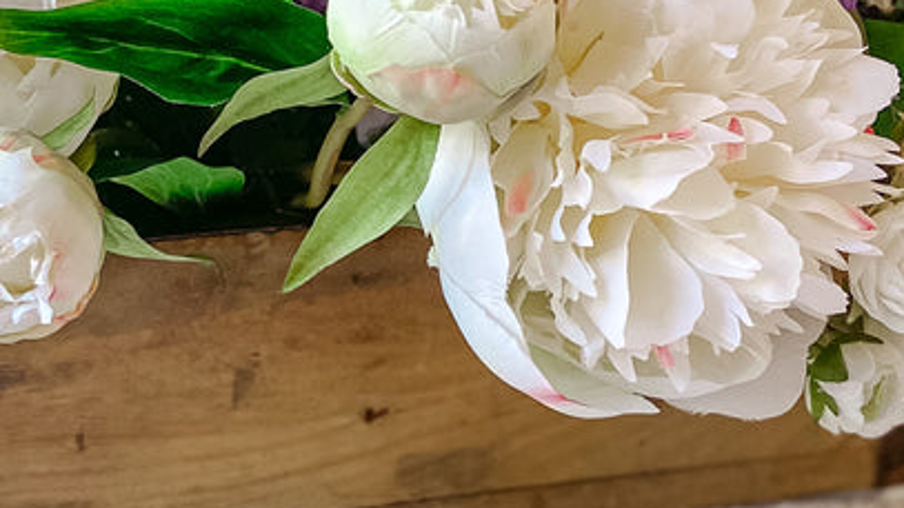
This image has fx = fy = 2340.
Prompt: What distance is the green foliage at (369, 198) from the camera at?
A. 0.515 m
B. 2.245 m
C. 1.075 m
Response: A

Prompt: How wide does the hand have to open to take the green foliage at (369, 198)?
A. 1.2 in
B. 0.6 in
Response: B

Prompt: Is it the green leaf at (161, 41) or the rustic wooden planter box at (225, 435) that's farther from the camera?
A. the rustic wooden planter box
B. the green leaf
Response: A

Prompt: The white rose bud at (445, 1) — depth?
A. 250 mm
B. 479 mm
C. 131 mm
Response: B

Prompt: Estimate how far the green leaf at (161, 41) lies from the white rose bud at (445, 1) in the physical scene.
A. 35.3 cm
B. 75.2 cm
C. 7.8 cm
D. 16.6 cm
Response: C

